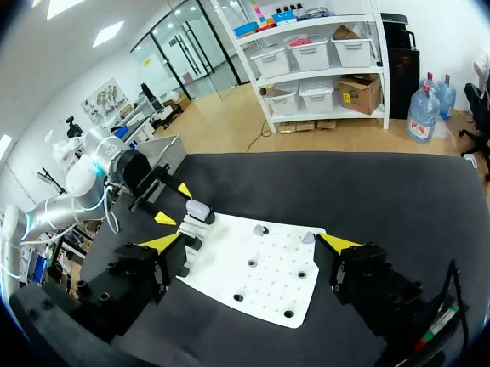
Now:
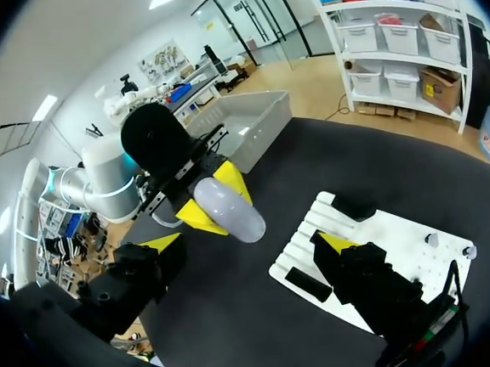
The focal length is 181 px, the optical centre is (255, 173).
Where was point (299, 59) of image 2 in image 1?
[228, 89]
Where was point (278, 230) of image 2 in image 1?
hidden
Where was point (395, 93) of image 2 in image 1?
[312, 107]
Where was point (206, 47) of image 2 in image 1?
[142, 85]
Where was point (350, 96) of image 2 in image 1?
[270, 119]
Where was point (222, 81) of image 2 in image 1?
[158, 119]
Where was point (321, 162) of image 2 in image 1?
[197, 187]
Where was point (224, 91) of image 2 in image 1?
[160, 128]
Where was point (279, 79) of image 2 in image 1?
[209, 111]
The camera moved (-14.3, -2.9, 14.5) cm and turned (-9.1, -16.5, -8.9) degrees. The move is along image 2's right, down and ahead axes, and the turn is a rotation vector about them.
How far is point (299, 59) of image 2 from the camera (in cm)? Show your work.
Match in image 1: (228, 89)
Lens distortion: too large to triangulate
Depth by eye ≈ 292.6 cm
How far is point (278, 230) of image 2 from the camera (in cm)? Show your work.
Match in image 1: hidden, so can't triangulate
Depth by eye ≈ 28.5 cm
